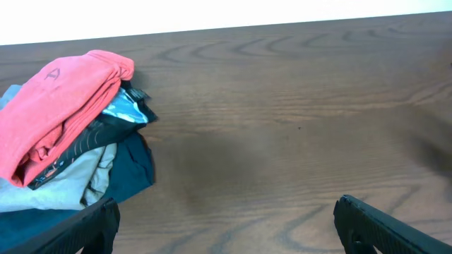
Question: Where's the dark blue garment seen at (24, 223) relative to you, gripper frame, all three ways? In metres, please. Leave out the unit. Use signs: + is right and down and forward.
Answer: [-0.301, 0.204, 0.168]

